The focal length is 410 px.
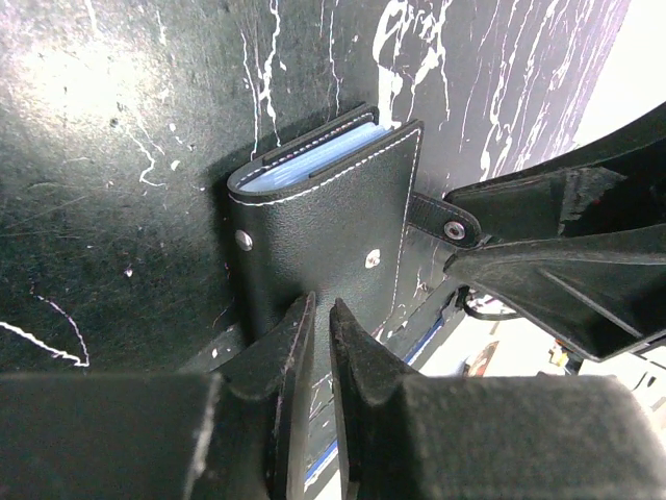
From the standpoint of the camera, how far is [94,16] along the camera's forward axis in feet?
0.239

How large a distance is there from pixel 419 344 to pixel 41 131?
1.181 ft

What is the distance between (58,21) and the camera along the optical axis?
0.069 meters

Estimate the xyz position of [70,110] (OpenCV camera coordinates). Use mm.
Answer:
(-48, -27, 77)

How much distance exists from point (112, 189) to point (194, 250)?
0.102 feet

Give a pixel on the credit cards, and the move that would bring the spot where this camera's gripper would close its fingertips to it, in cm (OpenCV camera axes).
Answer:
(312, 157), offset (-0.2, -4.8, -2.5)

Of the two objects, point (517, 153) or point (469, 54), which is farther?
point (517, 153)

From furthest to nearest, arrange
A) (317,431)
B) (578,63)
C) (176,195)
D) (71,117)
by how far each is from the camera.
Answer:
(578,63), (317,431), (176,195), (71,117)

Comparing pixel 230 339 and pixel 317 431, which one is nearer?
pixel 230 339

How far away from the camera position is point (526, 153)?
1.286 ft

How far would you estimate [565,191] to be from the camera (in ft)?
0.608

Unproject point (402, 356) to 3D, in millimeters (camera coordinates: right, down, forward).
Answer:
(68, 92, 362)

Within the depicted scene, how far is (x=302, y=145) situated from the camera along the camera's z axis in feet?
0.418

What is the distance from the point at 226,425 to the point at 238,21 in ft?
0.297

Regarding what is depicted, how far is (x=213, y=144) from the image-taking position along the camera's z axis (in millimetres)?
105

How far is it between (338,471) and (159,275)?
0.304 metres

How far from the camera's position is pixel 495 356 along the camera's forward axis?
877 mm

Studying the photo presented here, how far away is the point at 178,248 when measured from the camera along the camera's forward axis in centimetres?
11.1
